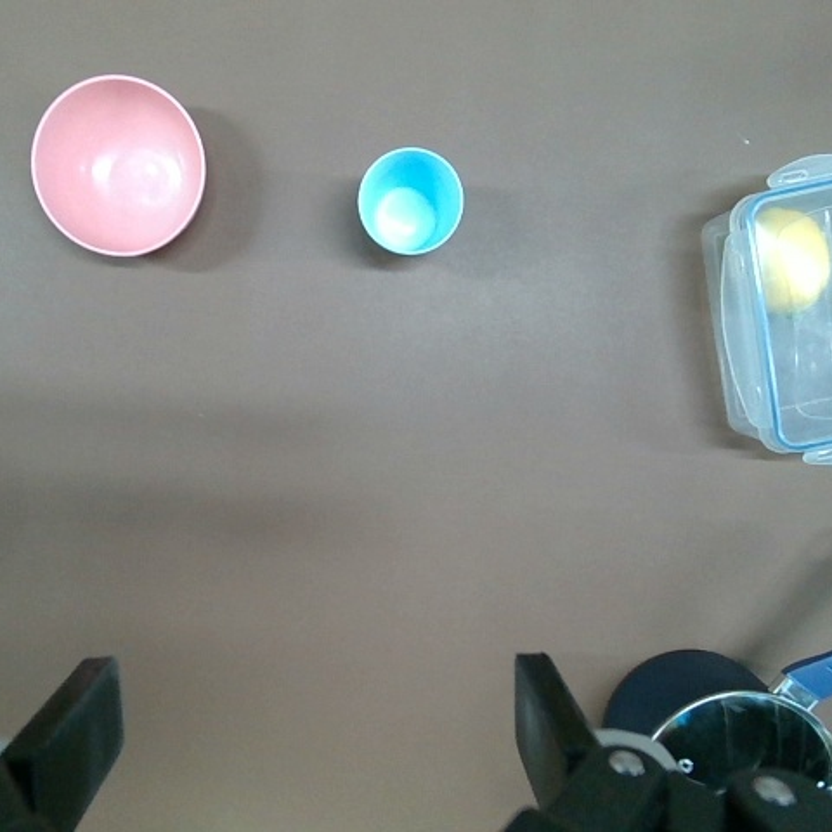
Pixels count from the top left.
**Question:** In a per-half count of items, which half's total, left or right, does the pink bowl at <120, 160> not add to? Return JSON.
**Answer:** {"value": "right"}

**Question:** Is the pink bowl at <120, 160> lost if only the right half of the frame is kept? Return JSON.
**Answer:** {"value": "yes"}

